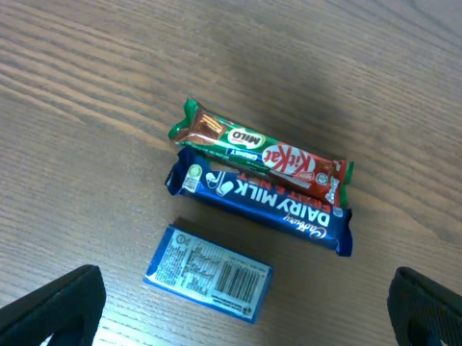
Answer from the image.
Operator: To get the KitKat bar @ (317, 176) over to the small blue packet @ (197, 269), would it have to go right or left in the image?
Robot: Left
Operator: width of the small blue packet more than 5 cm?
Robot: No
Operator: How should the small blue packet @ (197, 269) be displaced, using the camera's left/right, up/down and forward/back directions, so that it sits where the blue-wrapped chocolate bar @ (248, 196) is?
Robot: Right by 3.3 cm, then up by 4.5 cm, then forward by 2.3 cm
